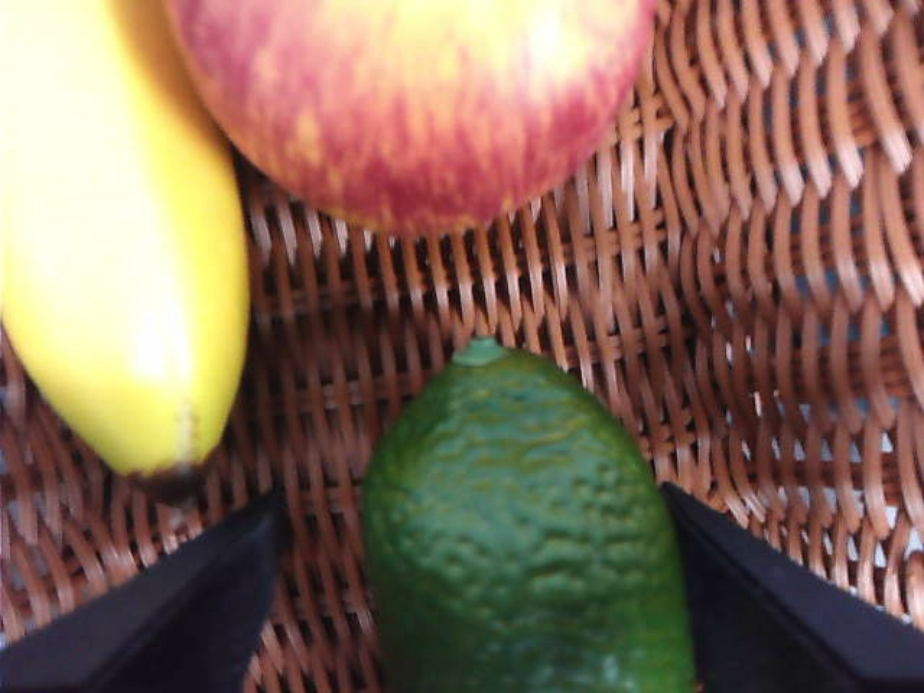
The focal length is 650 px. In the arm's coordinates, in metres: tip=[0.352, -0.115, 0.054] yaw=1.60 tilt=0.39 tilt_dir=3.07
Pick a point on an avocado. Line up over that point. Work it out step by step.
Avocado: pixel (520, 536)
Where the gripper would land: (478, 505)
Error right in the image ≈ 0.004 m
Error up in the image ≈ 0.003 m
Image right, in the arm's axes = (cos(yaw), sin(yaw)) = (cos(1.60), sin(1.60)) = (-0.029, 1.000)
Image up, in the arm's axes = (-sin(yaw), cos(yaw)) = (-1.000, -0.029)
Move = error right × image right + error up × image up = 0.004 × (-0.029, 1.000) + 0.003 × (-1.000, -0.029) = (-0.003, 0.004) m
New position = tip + move = (0.352, -0.115) + (-0.003, 0.004) = (0.349, -0.111) m
Distance to move = √((-0.003)² + 0.004²) = 0.005 m
Lined up already (within 0.02 m)? 0.005 < 0.02, so yes
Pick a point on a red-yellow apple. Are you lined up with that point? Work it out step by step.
Red-yellow apple: pixel (420, 101)
Where the gripper would land: (478, 505)
Error right in the image ≈ -0.008 m
Error up in the image ≈ 0.059 m
Image right, in the arm's axes = (cos(yaw), sin(yaw)) = (cos(1.60), sin(1.60)) = (-0.029, 1.000)
Image up, in the arm's axes = (-sin(yaw), cos(yaw)) = (-1.000, -0.029)
Move = error right × image right + error up × image up = -0.008 × (-0.029, 1.000) + 0.059 × (-1.000, -0.029) = (-0.059, -0.010) m
New position = tip + move = (0.352, -0.115) + (-0.059, -0.010) = (0.293, -0.125) m
Distance to move = √((-0.059)² + (-0.010)²) = 0.060 m
Lined up (within 0.02 m)? 0.060 ≥ 0.02, so no
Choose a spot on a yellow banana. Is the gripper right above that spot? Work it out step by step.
Yellow banana: pixel (117, 260)
Where the gripper would land: (478, 505)
Error right in the image ≈ -0.055 m
Error up in the image ≈ 0.043 m
Image right, in the arm's axes = (cos(yaw), sin(yaw)) = (cos(1.60), sin(1.60)) = (-0.029, 1.000)
Image up, in the arm's axes = (-sin(yaw), cos(yaw)) = (-1.000, -0.029)
Move = error right × image right + error up × image up = -0.055 × (-0.029, 1.000) + 0.043 × (-1.000, -0.029) = (-0.041, -0.056) m
New position = tip + move = (0.352, -0.115) + (-0.041, -0.056) = (0.311, -0.171) m
Distance to move = √((-0.041)² + (-0.056)²) = 0.069 m
Lined up (within 0.02 m)? 0.069 ≥ 0.02, so no
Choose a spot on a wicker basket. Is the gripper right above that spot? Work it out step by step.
Wicker basket: pixel (809, 289)
Where the gripper would land: (478, 505)
Error right in the image ≈ 0.060 m
Error up in the image ≈ 0.040 m
Image right, in the arm's axes = (cos(yaw), sin(yaw)) = (cos(1.60), sin(1.60)) = (-0.029, 1.000)
Image up, in the arm's axes = (-sin(yaw), cos(yaw)) = (-1.000, -0.029)
Move = error right × image right + error up × image up = 0.060 × (-0.029, 1.000) + 0.040 × (-1.000, -0.029) = (-0.042, 0.059) m
New position = tip + move = (0.352, -0.115) + (-0.042, 0.059) = (0.310, -0.056) m
Distance to move = √((-0.042)² + 0.059²) = 0.072 m
Lined up (within 0.02 m)? 0.072 ≥ 0.02, so no
